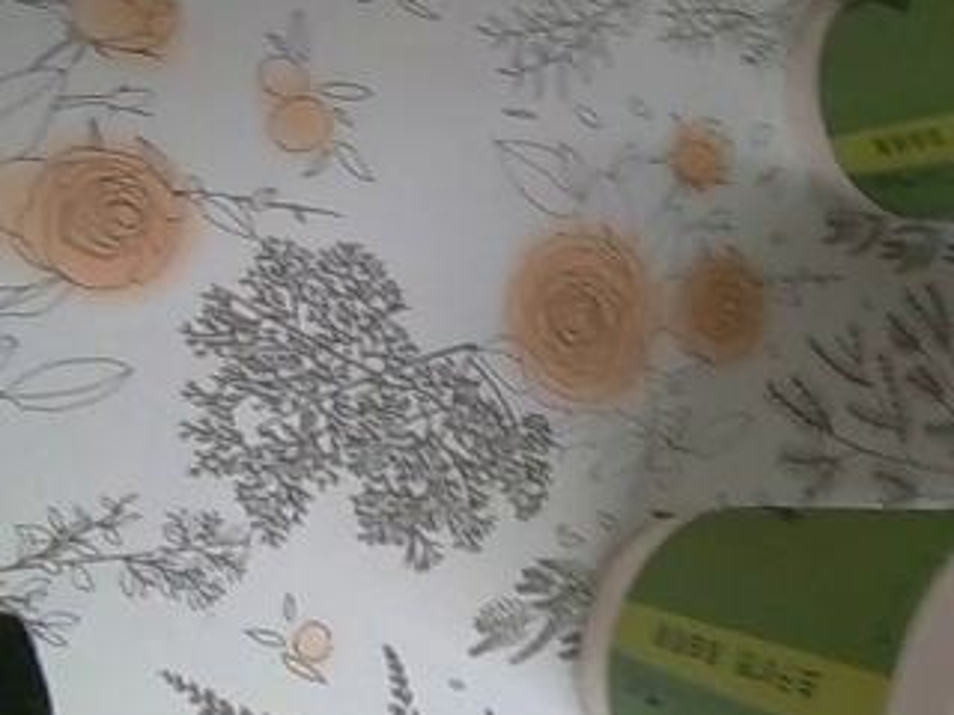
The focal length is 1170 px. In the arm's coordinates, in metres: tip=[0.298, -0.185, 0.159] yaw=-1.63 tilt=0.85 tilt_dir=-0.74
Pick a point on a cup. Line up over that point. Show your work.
Cup: pixel (907, 704)
Going straight down, the gripper lands at: (140, 546)
Gap right in the picture ≈ 0.091 m
Gap up in the picture ≈ -0.023 m
Picture right, in the arm's axes = (cos(yaw), sin(yaw)) = (cos(-1.63), sin(-1.63)) = (-0.059, -0.998)
Picture up, in the arm's axes = (-sin(yaw), cos(yaw)) = (0.998, -0.059)
Move = gap right * picture right + gap up * picture up = 0.091 * (-0.059, -0.998) + (-0.023) * (0.998, -0.059) = (-0.028, -0.089) m
Target = tip + move = (0.298, -0.185) + (-0.028, -0.089) = (0.270, -0.274) m
Length of the move = sqrt((-0.028)^2 + (-0.089)^2) = 0.093 m
Lined up before the move (within 0.02 m)? 0.093 >= 0.02, so no
